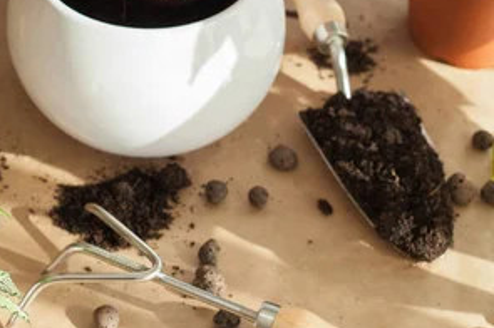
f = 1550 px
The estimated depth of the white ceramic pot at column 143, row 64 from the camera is 96.3 centimetres.
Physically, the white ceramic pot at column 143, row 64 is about 16.9 centimetres in length.
